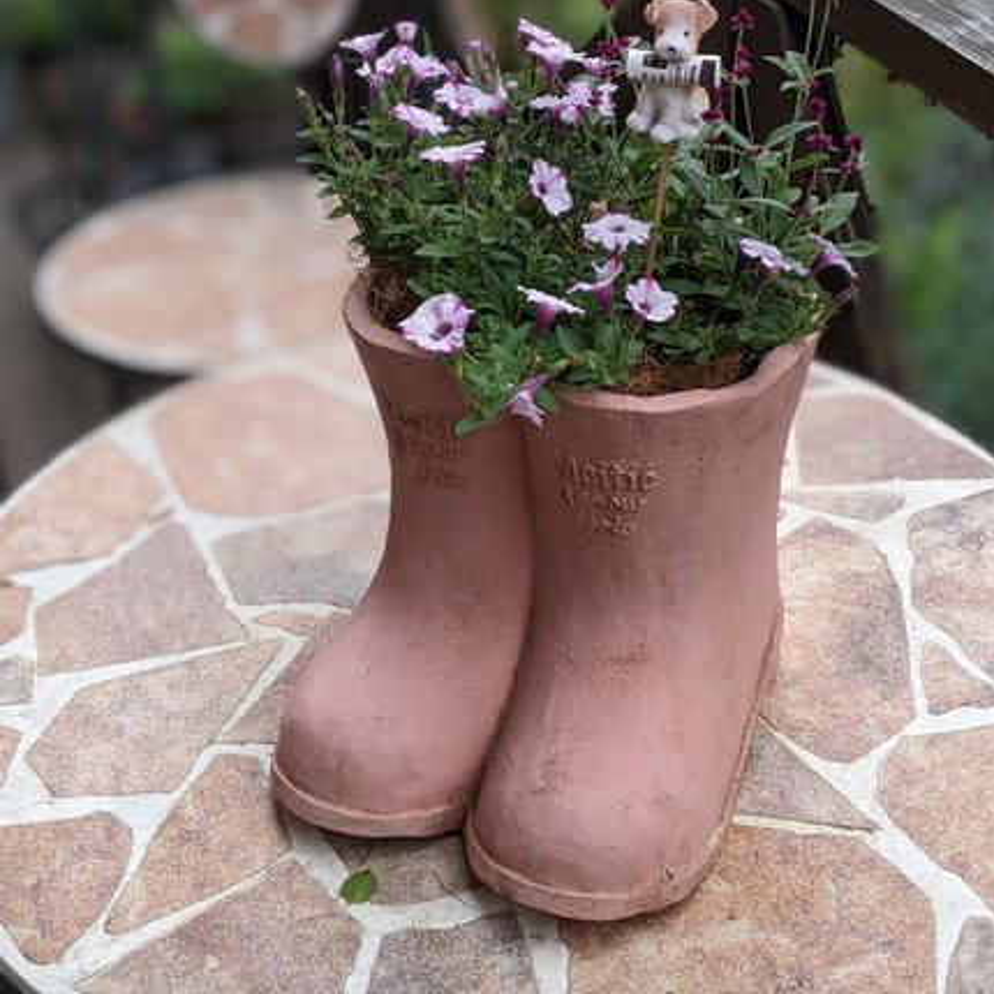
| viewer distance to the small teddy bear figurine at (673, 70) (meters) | 0.969 |
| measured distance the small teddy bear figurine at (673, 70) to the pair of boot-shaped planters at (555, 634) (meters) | 0.236 |
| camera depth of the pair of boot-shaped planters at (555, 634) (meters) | 1.028 |
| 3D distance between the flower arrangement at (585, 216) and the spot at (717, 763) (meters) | 0.232 |
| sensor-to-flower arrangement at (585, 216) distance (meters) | 1.008 |
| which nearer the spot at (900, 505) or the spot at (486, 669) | spot at (486, 669) |
